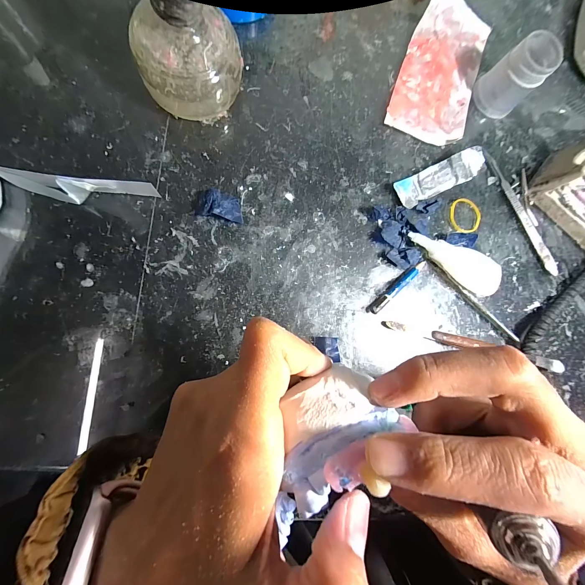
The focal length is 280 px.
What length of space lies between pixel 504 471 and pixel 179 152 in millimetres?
270

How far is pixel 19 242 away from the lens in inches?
8.82

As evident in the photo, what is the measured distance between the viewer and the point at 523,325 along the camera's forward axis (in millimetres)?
260

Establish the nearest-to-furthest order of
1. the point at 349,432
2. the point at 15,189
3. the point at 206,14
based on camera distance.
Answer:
1. the point at 349,432
2. the point at 206,14
3. the point at 15,189

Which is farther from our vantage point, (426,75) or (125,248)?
(426,75)

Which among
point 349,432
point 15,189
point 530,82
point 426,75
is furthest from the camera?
point 426,75

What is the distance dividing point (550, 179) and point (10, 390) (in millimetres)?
473

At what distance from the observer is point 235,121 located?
0.240 m

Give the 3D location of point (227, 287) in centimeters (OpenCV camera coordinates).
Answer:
(-5.2, -0.4, 22.6)

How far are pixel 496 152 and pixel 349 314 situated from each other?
221 millimetres

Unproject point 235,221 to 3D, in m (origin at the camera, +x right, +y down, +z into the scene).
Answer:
(-0.047, -0.058, 0.231)

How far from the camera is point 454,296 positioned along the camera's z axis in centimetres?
25.7

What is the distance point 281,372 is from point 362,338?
163mm

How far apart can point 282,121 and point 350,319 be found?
0.602ft

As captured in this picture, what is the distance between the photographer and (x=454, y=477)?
7.4 centimetres

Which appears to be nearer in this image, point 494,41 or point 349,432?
point 349,432

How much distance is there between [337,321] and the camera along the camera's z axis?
0.238 m

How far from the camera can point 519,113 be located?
0.935ft

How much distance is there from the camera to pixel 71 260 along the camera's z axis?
0.211 meters

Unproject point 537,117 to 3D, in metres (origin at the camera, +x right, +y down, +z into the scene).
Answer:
(0.256, -0.183, 0.293)

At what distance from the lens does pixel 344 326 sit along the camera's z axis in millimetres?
241

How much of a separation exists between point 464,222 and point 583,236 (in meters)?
0.120

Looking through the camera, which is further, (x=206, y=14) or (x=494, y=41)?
(x=494, y=41)
